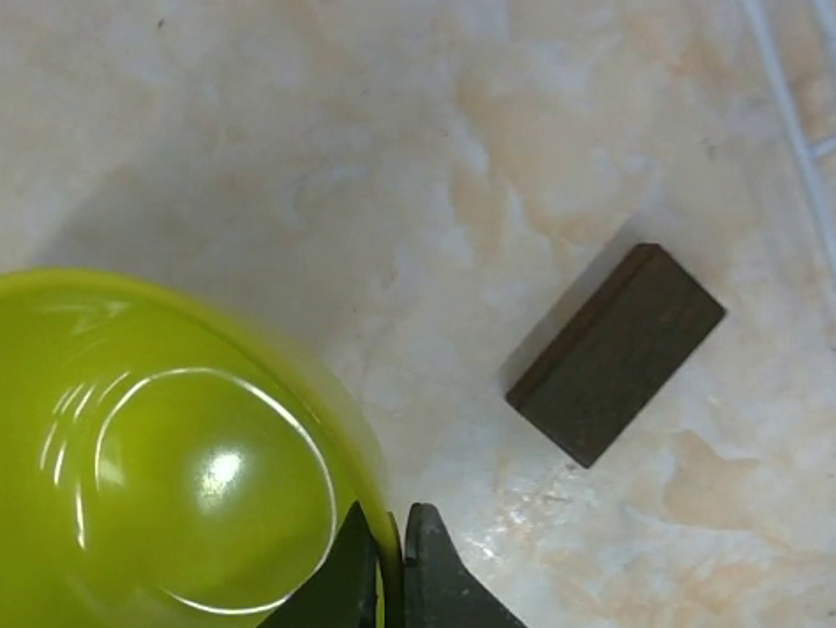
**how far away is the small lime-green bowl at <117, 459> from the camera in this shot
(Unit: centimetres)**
18.3 centimeters

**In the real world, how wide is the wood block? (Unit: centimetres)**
3.1 centimeters

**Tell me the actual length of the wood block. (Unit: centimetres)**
5.8 centimeters

